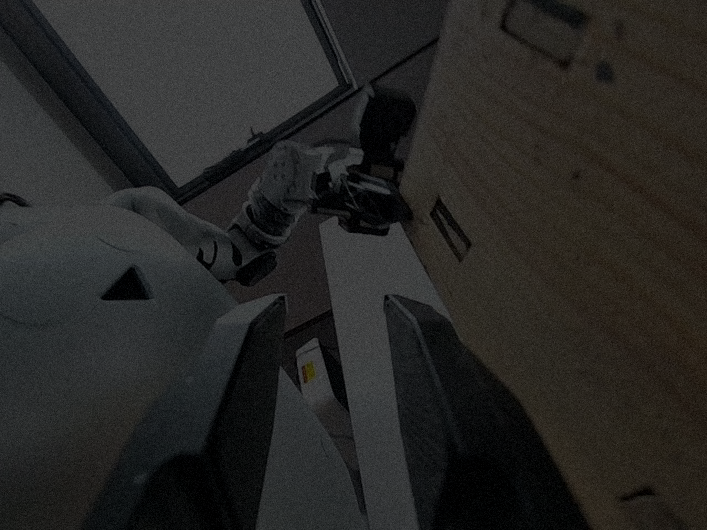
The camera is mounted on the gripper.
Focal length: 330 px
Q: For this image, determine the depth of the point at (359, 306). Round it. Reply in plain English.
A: The depth is 0.56 m.
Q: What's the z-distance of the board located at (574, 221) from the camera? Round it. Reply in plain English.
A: Approximately 0.09 m.
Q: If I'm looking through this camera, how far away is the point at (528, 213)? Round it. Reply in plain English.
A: The depth is 0.11 m.
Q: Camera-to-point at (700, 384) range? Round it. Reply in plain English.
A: It's 0.07 m away.
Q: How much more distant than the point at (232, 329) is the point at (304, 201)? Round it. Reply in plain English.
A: Roughly 0.33 m farther from the camera.
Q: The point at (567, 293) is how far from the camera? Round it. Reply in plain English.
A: Around 0.10 m.
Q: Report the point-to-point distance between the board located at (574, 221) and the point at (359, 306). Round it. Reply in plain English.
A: Close to 0.47 m.
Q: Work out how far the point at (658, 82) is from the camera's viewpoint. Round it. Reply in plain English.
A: Its depth is about 0.07 m.
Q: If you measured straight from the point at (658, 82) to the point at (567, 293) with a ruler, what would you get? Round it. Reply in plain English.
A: It's about 0.05 m.
